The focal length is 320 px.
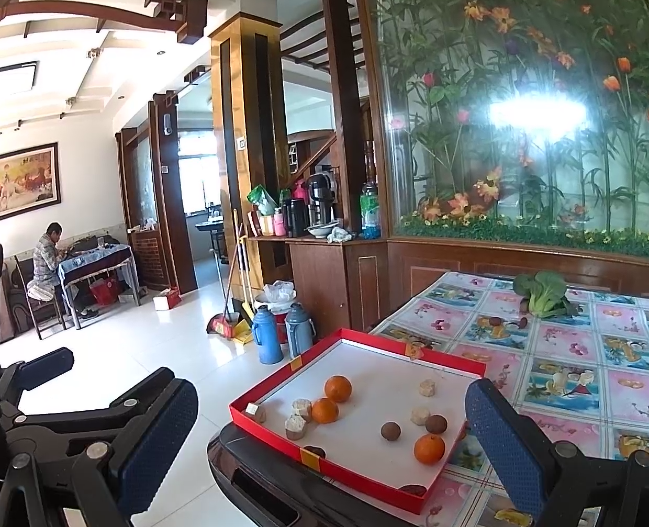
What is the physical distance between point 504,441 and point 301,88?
17.935ft

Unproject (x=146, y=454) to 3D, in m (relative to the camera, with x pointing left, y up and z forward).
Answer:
(0.051, -0.053, 0.069)

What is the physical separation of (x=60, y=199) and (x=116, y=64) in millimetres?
2175

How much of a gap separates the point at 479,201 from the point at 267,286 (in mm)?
1499

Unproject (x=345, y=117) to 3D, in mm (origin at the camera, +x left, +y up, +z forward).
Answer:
(-118, 871, 1780)

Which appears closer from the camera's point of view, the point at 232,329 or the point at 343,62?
the point at 343,62

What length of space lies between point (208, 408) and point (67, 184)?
4336 millimetres

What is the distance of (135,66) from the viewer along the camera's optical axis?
2.863 m

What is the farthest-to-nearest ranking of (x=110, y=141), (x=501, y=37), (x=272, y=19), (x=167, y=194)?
(x=110, y=141), (x=167, y=194), (x=272, y=19), (x=501, y=37)

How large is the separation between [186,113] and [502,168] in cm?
498.2

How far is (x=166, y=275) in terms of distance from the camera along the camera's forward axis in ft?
12.189

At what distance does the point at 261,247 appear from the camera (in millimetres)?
2332

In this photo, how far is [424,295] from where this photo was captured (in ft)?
2.507

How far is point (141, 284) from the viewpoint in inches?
160.50

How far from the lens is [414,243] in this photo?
5.487 ft

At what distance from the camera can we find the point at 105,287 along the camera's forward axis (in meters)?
3.403

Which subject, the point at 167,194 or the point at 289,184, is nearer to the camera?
the point at 289,184

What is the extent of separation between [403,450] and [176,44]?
3.813 m

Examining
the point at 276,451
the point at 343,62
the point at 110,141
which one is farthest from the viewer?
the point at 110,141

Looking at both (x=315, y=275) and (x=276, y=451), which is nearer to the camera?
(x=276, y=451)

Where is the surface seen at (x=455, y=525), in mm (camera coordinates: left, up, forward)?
(-119, -234, 202)

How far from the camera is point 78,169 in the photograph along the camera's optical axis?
3693mm

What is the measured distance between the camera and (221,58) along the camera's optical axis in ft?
7.090
